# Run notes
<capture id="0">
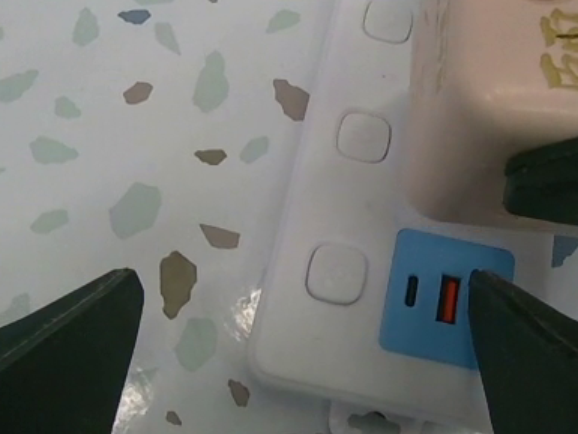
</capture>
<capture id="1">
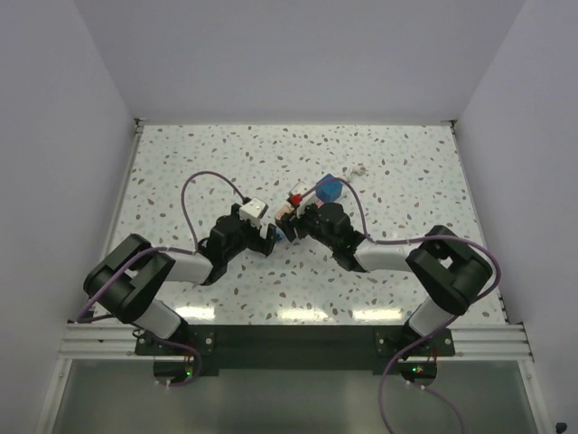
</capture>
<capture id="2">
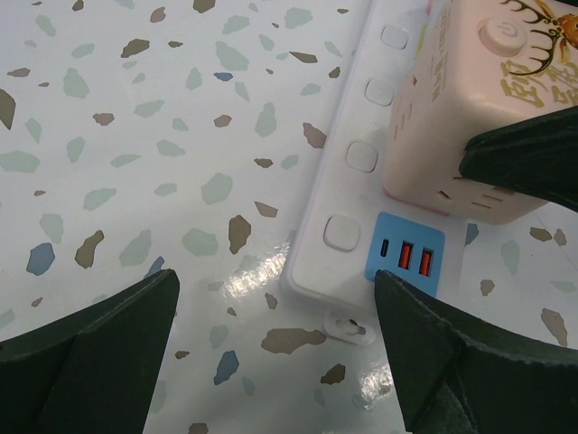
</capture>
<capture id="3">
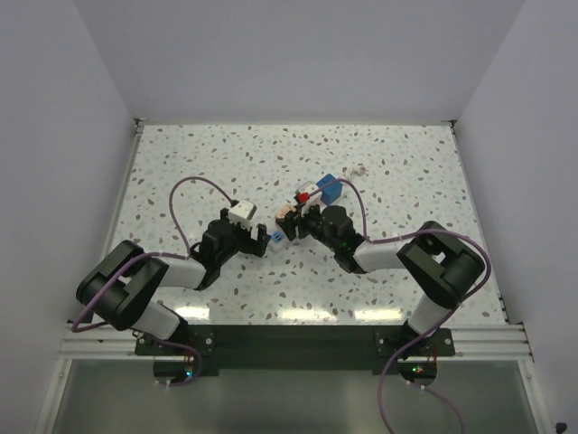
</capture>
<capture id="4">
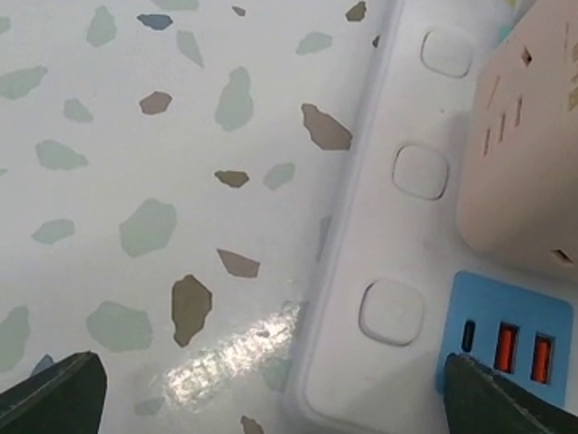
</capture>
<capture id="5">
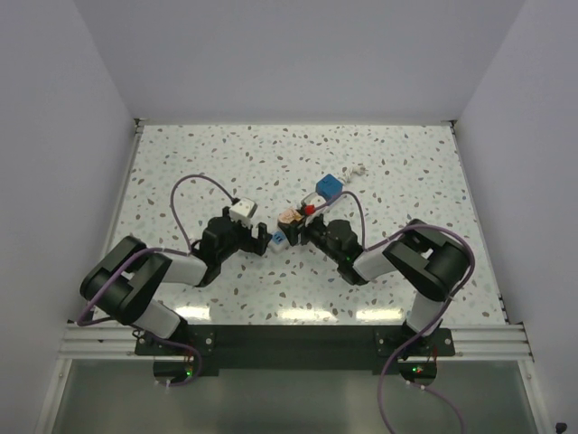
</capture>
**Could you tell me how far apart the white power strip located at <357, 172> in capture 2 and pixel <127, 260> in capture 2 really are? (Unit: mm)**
120 mm.

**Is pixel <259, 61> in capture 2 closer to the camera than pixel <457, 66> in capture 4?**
Nope.

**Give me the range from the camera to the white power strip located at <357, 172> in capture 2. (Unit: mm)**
170 mm.

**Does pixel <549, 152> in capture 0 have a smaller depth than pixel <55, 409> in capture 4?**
Yep.

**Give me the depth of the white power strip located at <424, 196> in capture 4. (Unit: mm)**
168 mm.

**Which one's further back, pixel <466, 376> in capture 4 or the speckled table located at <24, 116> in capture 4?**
The speckled table located at <24, 116> in capture 4.

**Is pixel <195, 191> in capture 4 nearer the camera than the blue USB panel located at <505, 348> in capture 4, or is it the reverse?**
The blue USB panel located at <505, 348> in capture 4.

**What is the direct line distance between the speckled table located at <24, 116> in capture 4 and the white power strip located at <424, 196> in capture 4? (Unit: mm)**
124 mm.

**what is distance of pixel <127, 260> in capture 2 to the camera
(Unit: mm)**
173 mm.

